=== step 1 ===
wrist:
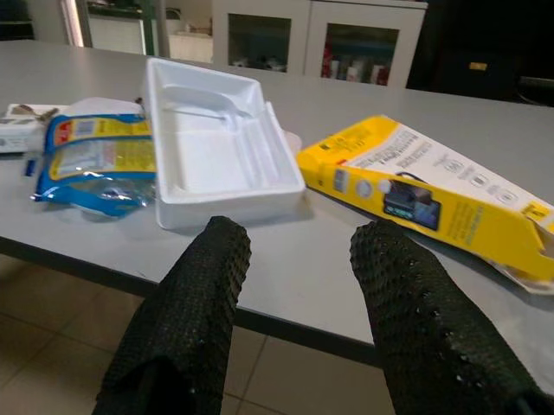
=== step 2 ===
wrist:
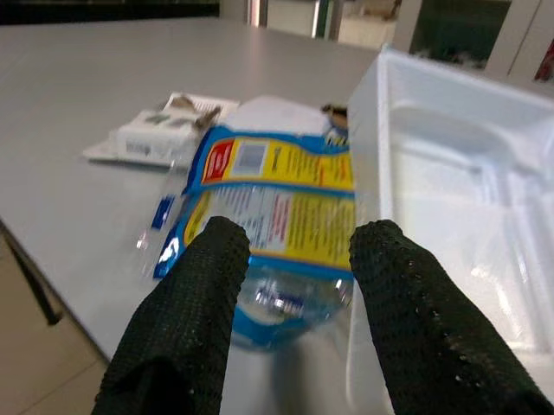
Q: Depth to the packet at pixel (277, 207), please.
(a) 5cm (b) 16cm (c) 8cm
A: b
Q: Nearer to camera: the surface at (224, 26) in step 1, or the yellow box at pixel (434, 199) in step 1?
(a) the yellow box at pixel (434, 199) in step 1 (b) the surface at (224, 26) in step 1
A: a
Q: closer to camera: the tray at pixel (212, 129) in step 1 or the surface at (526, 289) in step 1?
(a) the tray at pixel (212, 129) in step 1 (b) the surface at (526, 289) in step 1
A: b
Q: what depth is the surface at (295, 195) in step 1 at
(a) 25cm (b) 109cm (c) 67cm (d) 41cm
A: a
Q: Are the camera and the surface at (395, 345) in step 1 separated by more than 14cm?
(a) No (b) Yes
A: a
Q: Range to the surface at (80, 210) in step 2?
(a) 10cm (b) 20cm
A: b
